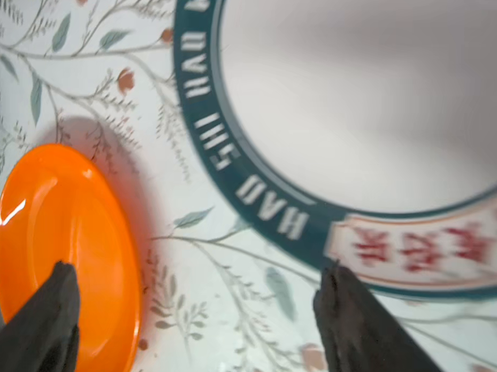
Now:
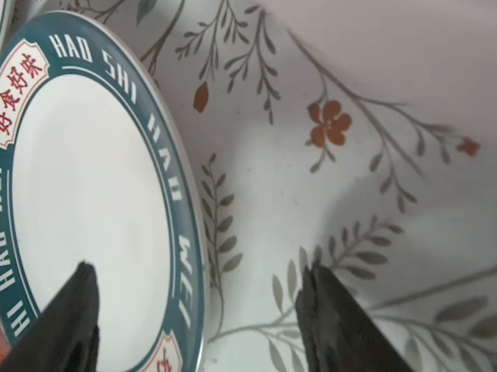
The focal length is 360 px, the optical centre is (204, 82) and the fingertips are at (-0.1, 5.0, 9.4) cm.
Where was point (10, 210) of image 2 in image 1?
[219, 14]
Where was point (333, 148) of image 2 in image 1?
out of view
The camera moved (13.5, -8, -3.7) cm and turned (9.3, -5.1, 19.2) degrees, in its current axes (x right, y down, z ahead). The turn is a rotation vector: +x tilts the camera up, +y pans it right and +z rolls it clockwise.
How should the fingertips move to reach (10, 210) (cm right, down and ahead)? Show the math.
Match in image 1: (219, 14)
Lens distortion: small
With the camera's turn undone = (219, 14) rotated by (-9.3, 5.1, -19.2) degrees = (237, 66)
Parallax in x = 237 − 10 = 227 px
Pixels from centre = 237 − 204 = 33 px
Depth = (focal length × move right − pixels from centre × move ahead) / parallax = (360 × 13.5 − 33 × (-3.7)) / 227 = (4860 − (-122.1)) / 227 = 4982.1 / 227 = 21.9 cm
Right of the camera ≈ -11.8 cm
Down from the camera ≈ 7.3 cm
Offset = (right, down, depth) − fingertips = (-11.8, 7.3, 21.9) − (-0.1, 5.0, 9.4) = (-11.7, 2.3, 12.5) cm
If I closed now, would that point be between the fingertips? no
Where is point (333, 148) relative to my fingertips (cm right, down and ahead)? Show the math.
Match in image 1: out of view, so can't triangulate
Depth by eye ≈ 10.3 cm
Right of the camera = (x − centre x) × depth / focal length = (333 − 204) × 10.3 / 360 = 3.7 cm
Down from the camera = (y − centre y) × depth / focal length = (148 − 82) × 10.3 / 360 = 1.9 cm
Offset = (right, down, depth) − fingertips = (3.7, 1.9, 10.3) − (-0.1, 5.0, 9.4) = (3.8, -3.1, 0.9) cm
If I closed now, would that point be between the fingertips? no
